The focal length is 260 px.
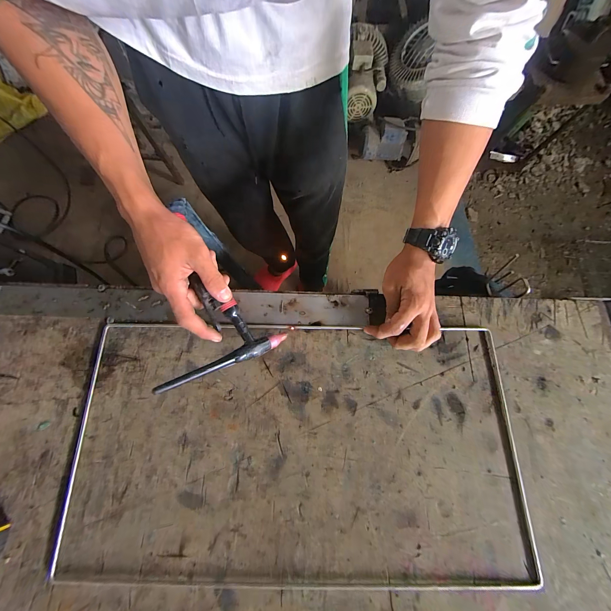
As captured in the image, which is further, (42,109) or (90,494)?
(42,109)

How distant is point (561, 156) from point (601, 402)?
179.4 centimetres

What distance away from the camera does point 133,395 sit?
35.4 cm

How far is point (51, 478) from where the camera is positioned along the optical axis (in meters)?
0.33

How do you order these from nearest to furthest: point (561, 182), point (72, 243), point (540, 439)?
point (540, 439), point (72, 243), point (561, 182)

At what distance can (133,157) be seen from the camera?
279 mm

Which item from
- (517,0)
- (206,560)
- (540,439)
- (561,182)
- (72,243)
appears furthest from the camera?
(561,182)

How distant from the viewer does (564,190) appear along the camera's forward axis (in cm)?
141.5

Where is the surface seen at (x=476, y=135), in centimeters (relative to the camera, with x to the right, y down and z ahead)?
(19.2, -19.1, 29.4)

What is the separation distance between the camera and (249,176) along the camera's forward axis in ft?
1.80

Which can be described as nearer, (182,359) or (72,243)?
(182,359)

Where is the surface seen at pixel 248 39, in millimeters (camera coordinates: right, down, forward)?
(-74, -341, 335)

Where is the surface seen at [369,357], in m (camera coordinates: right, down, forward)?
(0.091, 0.074, 0.370)

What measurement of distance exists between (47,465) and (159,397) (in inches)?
6.03

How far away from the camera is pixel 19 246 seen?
72.0 cm

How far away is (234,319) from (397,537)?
1.074 feet

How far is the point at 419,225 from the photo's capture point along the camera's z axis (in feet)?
1.12

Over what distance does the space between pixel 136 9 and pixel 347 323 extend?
0.39 metres

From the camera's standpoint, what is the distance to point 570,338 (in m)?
0.38

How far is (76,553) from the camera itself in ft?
1.00

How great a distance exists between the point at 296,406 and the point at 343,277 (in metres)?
0.93

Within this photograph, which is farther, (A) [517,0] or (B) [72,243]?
(B) [72,243]

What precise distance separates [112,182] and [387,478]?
0.46m
